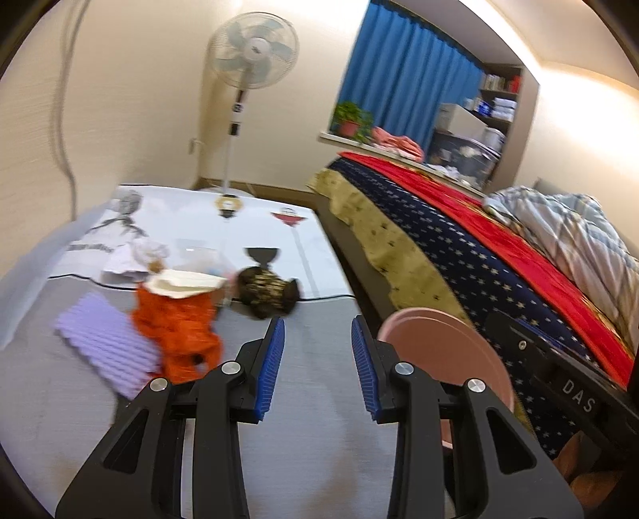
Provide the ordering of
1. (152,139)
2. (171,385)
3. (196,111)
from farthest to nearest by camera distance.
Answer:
(196,111)
(152,139)
(171,385)

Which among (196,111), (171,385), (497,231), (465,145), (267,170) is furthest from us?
(465,145)

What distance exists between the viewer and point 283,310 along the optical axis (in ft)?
0.959

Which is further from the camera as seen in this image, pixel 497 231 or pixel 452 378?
pixel 497 231

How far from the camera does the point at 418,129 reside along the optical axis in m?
2.172

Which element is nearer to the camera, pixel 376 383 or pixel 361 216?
pixel 376 383

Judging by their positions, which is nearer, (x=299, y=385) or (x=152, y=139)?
(x=299, y=385)

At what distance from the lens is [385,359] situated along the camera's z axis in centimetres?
8.4

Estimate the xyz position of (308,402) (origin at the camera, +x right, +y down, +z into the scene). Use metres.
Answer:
(-0.010, 0.131, 0.202)

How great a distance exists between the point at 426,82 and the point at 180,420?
2875mm

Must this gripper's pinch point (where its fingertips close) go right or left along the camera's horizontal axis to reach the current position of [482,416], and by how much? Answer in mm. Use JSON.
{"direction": "right", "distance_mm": 47}

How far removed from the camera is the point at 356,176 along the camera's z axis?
88.5cm

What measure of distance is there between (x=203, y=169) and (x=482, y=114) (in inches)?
113.34

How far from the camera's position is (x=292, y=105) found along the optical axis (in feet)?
4.285

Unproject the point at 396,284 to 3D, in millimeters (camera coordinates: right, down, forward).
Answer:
(186, 56, 574)

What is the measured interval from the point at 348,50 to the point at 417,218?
1403 mm

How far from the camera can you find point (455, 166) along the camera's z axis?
6.659ft

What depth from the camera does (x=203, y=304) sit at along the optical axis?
0.194 meters

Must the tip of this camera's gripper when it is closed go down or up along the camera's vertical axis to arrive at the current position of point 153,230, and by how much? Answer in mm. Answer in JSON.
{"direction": "up", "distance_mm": 88}

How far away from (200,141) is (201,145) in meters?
0.029

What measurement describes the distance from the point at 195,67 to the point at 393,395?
1.196 metres

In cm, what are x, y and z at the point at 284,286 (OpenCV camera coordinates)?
(-4.1, 3.0, 28.5)

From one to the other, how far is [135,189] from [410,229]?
662 mm

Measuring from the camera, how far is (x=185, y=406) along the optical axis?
0.062 m

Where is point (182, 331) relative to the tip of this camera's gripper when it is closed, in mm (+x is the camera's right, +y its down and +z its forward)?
(-107, 20, 35)

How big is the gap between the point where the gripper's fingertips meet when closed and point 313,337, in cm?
15.1

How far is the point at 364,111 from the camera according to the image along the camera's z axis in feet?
5.680
